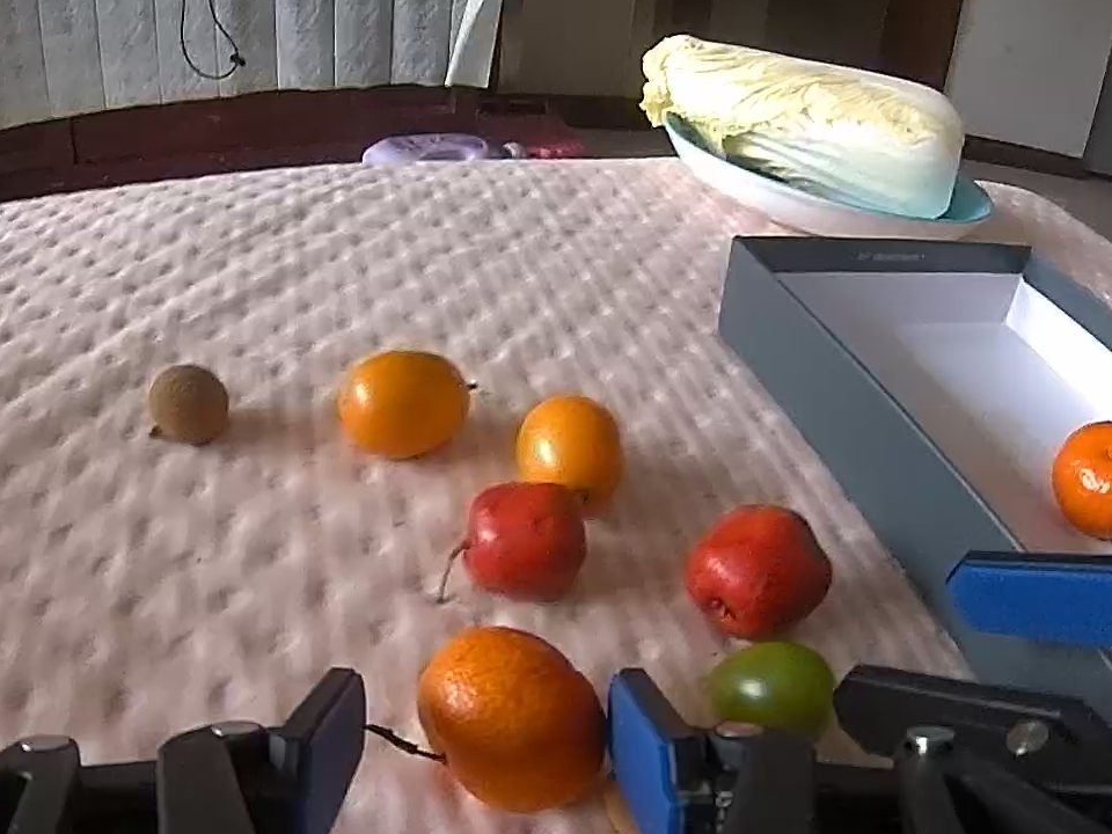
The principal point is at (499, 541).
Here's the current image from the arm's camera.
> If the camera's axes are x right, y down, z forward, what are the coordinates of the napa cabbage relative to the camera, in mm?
(177, -202, 425)
